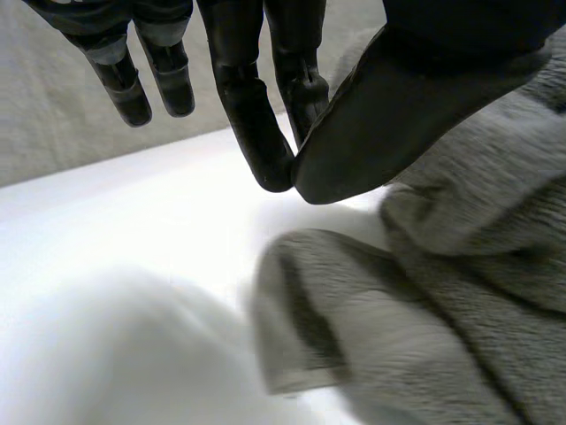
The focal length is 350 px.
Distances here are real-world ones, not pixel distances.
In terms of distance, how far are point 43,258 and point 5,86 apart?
323mm

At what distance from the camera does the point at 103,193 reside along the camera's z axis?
1.498 feet

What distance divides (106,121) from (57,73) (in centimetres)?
9.6

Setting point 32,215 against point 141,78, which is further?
point 141,78

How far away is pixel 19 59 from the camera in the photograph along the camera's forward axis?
0.484 metres

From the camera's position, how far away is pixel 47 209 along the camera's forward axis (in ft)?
1.369

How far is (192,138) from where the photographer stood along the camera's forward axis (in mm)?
702

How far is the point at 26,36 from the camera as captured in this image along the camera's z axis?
1.580 feet

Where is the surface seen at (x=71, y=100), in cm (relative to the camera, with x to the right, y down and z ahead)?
(-33.4, -18.0, 54.0)

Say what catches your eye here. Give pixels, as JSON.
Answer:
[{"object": "towel", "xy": [460, 293]}]

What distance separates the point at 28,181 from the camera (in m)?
0.523

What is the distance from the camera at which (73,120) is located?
21.67 inches

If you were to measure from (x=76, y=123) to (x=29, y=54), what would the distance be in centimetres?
10.7

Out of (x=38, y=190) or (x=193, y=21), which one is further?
(x=193, y=21)

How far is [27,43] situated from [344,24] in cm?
70.7

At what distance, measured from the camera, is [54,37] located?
1.656ft

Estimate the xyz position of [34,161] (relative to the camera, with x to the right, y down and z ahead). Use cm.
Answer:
(-38.3, -8.2, 52.7)
